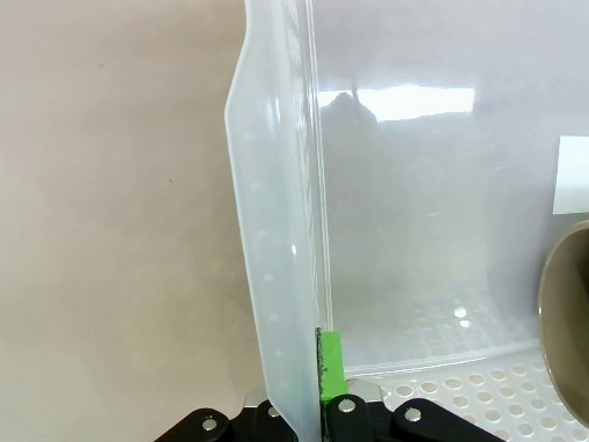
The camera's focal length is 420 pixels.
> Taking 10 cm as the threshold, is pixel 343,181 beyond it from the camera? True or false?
true
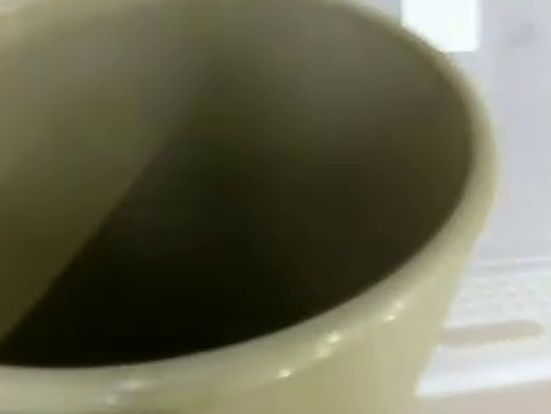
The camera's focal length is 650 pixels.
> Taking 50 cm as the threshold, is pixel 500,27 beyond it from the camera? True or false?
false
